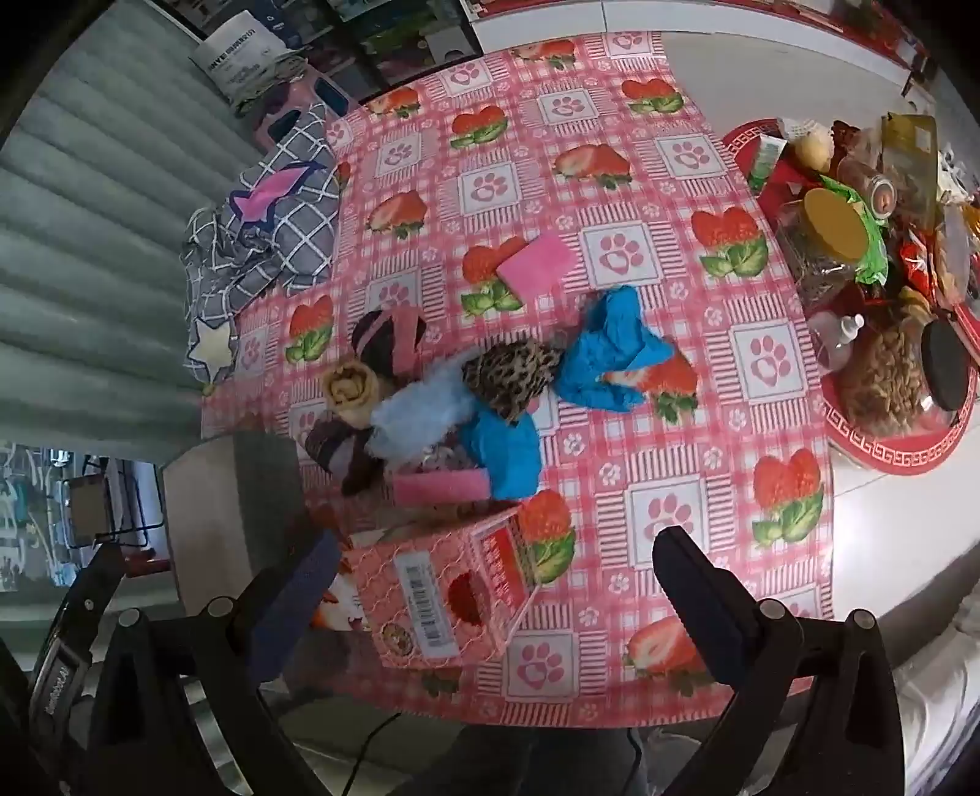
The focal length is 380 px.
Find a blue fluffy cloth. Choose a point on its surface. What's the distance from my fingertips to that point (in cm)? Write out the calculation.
Where the fingertips would meet: at (497, 522), depth ≈ 12.9 cm
Blue fluffy cloth: at (498, 446), depth ≈ 27.6 cm
Ahead = object depth - fingertip depth = 27.6 - 12.9 = 14.7 cm
Right of the fingertips ≈ 0.2 cm
Down from the fingertips ≈ -1.6 cm
Total distance = √(ahead² + right² + down²) = √(14.7² + 0.2² + (-1.6)²) = 14.8 cm
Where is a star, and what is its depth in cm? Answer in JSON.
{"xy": [212, 352], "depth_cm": 45.9}
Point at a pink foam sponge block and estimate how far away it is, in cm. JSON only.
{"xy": [539, 266], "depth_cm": 33.3}
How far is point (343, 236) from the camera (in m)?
0.432
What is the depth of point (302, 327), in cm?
42.4
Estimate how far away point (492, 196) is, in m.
0.377
